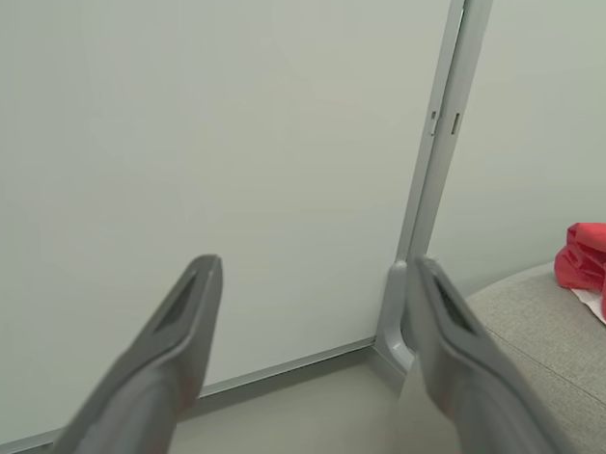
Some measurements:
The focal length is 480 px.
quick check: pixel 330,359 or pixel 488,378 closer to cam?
Pixel 488,378
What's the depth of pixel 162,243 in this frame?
Approx. 570 millimetres
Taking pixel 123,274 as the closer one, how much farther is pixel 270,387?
Approx. 256 millimetres
